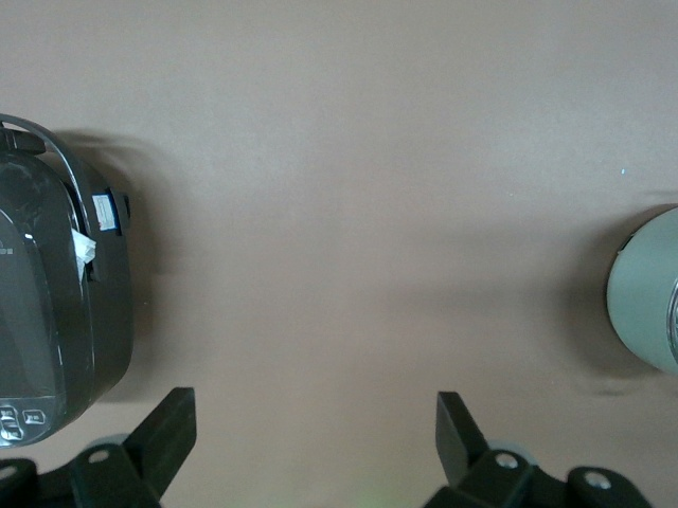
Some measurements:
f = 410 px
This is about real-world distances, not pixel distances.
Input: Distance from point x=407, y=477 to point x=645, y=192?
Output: approximately 571 mm
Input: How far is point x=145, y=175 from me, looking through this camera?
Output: approximately 591 mm
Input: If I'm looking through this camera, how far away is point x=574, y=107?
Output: approximately 568 mm
